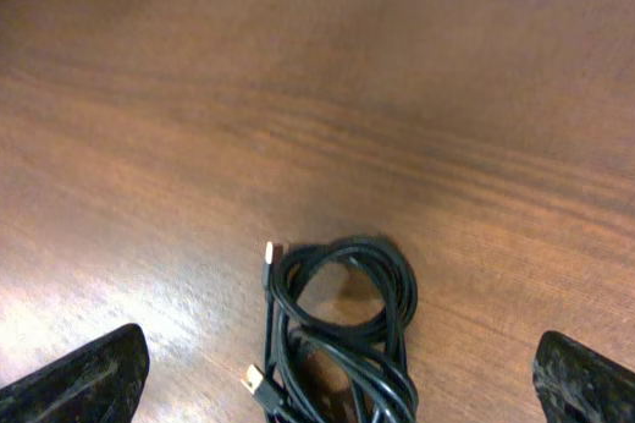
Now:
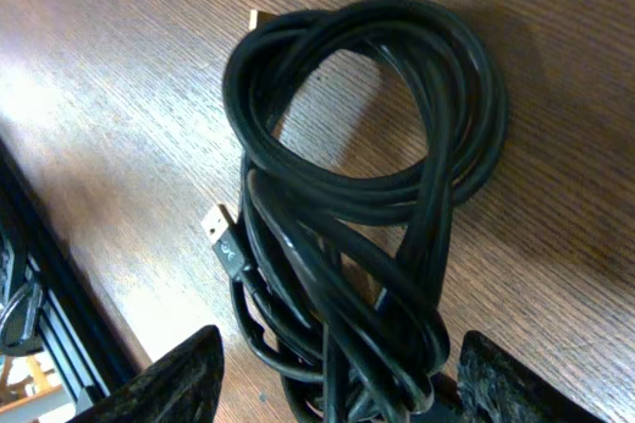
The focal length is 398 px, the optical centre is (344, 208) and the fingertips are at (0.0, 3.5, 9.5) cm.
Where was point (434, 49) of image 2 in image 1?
[377, 258]
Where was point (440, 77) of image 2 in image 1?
[382, 270]
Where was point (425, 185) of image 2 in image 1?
[389, 321]
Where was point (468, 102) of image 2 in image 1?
[396, 280]
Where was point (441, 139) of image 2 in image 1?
[390, 299]
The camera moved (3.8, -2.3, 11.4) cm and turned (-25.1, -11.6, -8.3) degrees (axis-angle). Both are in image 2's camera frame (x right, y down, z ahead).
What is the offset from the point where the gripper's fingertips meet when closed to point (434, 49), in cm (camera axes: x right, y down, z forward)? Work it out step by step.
Match in image 1: (377, 258)
Lens distortion: small
Corrected for the turn = (377, 258) rotated by (25.1, 11.6, 8.3) degrees = (470, 89)
Disparity in y = 89 - 49 = 40 px
Pixels from centre = 89 - 208 = -119 px
Depth = (focal length * move down - pixels from centre * move ahead) / disparity = (398 * (-2.3) - (-119) * 11.4) / 40 = (-915.4 - (-1356.6)) / 40 = 441.2 / 40 = 11.0 cm
Right of the camera = (x - centre x) * depth / focal length = (434 - 344) * 11.0 / 398 = 2.5 cm
Down from the camera = (y - centre y) * depth / focal length = (49 - 208) * 11.0 / 398 = -4.4 cm
From the fingertips = (right, down, depth) - fingertips = (2.5, -4.4, 11.0) - (0.0, 3.5, 9.5) = (2.5, -7.9, 1.5) cm
Is that point where the fingertips would close? no
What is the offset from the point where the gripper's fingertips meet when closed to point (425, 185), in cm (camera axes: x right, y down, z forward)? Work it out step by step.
Match in image 1: (389, 321)
Lens distortion: too large to triangulate
Estimated depth ≈ 9.8 cm
Right of the camera = (x - centre x) * depth / focal length = (425 - 344) * 9.8 / 398 = 2.0 cm
Down from the camera = (y - centre y) * depth / focal length = (185 - 208) * 9.8 / 398 = -0.6 cm
From the fingertips = (right, down, depth) - fingertips = (2.0, -0.6, 9.8) - (0.0, 3.5, 9.5) = (2.0, -4.1, 0.3) cm
Is that point where the fingertips would close? no
